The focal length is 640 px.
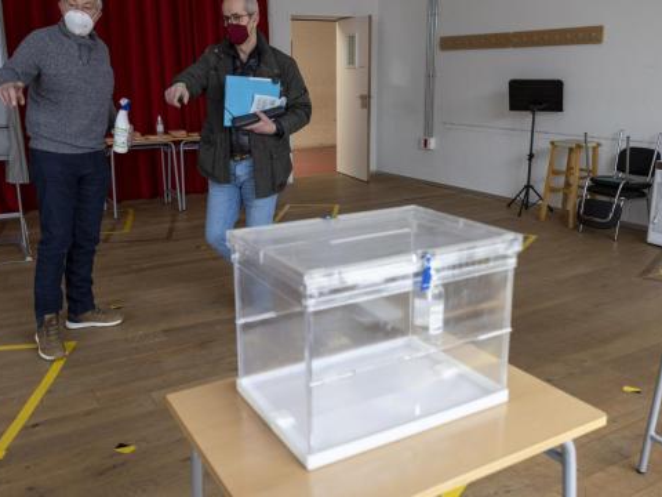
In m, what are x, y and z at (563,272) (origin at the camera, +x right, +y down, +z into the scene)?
(1.54, 0.16, 4.34)

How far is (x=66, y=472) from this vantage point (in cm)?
209

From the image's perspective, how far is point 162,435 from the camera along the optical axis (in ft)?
7.63

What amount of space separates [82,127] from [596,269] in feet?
11.2

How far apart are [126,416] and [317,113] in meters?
9.66

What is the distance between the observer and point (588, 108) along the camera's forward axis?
19.0ft

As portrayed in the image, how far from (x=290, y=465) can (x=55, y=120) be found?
84.1 inches

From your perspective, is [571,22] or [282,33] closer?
[571,22]

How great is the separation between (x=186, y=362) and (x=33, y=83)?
1.38 meters

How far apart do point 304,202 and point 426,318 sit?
5583 millimetres

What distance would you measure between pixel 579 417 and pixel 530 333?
7.48 ft

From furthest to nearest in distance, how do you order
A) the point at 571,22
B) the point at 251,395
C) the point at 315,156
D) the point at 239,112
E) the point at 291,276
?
the point at 315,156 → the point at 571,22 → the point at 239,112 → the point at 251,395 → the point at 291,276

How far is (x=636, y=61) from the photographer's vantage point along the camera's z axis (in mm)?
5389

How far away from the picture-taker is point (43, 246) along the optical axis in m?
2.77

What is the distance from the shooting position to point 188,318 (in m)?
3.47

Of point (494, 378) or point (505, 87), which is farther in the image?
point (505, 87)

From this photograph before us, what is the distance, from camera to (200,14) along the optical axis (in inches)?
268

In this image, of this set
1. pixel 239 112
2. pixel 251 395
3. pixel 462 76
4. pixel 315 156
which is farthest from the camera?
pixel 315 156

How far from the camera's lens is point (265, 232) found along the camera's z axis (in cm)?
124

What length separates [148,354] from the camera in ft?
9.89

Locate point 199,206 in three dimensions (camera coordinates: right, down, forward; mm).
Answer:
(-1355, -433, 6480)

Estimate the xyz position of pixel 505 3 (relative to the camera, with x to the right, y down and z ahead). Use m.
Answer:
(1.71, -2.41, 6.39)

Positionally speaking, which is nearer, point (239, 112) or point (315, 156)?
point (239, 112)
